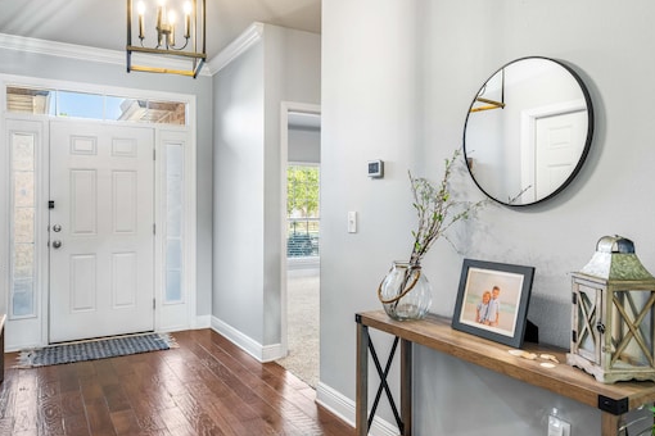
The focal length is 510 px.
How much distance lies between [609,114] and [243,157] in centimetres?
320

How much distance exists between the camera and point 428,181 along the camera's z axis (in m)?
2.29

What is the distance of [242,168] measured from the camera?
4.35 meters

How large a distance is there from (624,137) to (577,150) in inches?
5.7

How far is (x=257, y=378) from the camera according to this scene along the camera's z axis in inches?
140

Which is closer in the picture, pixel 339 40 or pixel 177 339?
pixel 339 40

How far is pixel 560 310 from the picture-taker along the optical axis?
1.71m

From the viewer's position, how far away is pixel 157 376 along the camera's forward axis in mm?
3613

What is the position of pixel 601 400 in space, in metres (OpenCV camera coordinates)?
(0.67, 0.45, 1.26)

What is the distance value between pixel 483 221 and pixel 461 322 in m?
0.41

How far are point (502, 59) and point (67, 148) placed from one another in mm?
3835

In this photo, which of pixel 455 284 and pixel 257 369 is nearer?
pixel 455 284

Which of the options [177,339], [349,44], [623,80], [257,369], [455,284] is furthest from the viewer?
[177,339]

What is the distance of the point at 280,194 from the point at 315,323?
5.90ft

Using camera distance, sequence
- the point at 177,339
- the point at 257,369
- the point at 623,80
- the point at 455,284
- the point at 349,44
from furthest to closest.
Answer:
1. the point at 177,339
2. the point at 257,369
3. the point at 349,44
4. the point at 455,284
5. the point at 623,80

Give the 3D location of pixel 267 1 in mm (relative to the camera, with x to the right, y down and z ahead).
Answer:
(-414, -1498, 3478)

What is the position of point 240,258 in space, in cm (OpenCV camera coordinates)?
(-75, 35, 437)

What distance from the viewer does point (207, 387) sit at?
3.39 metres

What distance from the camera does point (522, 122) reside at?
71.9 inches

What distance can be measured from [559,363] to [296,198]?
7714 millimetres

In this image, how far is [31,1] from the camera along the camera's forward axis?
3474mm

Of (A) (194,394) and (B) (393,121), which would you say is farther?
(A) (194,394)

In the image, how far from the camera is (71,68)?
4442mm
